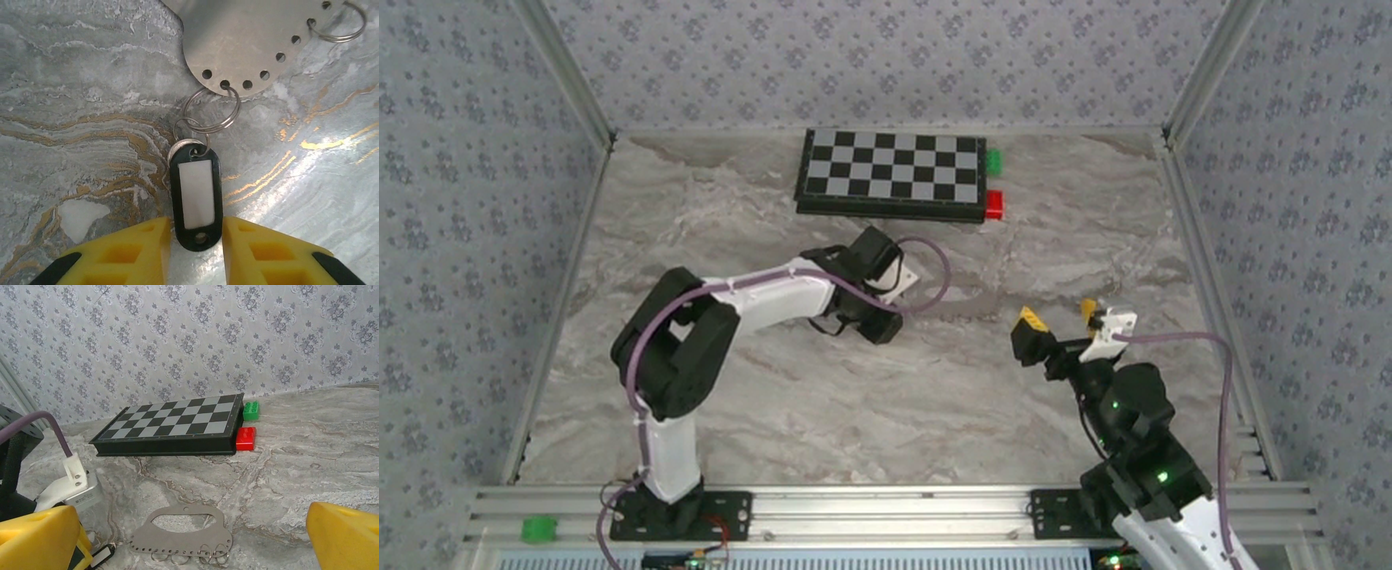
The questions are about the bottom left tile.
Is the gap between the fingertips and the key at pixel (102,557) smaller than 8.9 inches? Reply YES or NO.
NO
